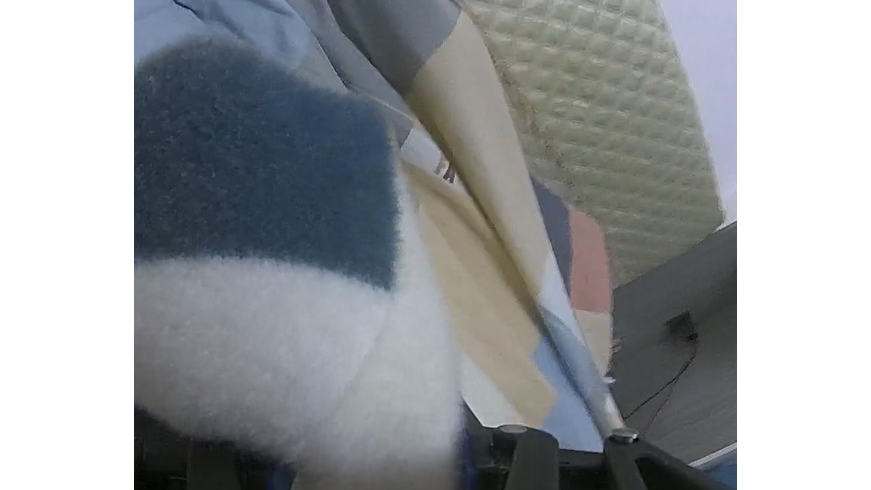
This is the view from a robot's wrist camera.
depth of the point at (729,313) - 1.47 m
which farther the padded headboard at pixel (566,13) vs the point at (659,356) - the point at (659,356)
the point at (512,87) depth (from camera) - 0.92 m
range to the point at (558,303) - 0.58 m
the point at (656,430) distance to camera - 1.39 m
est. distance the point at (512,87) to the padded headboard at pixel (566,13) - 0.18 m
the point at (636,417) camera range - 1.45 m
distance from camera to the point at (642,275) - 1.33 m
